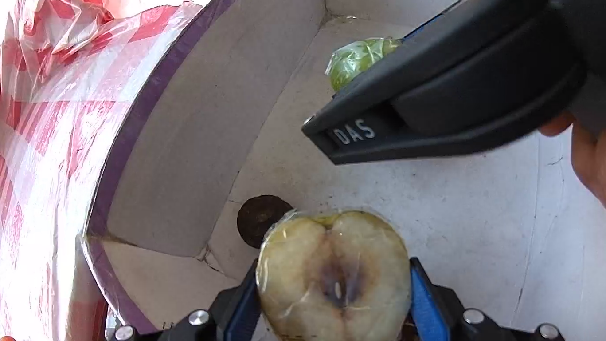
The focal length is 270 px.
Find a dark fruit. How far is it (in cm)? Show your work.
Pixel: (258, 213)
Edge pixels: (241, 237), (276, 196)
Size in the image = sqrt((276 - 241)^2 + (237 - 196)^2) = 54 px
Real size: about 3.6 cm
Depth = focal length * real size / size in the image = 270 * 3.6 / 54 = 18.0 cm
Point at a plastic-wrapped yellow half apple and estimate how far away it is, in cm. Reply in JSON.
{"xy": [334, 275], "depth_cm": 9.9}
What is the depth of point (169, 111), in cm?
13.0
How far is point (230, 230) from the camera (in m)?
0.197
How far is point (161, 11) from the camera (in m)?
0.140
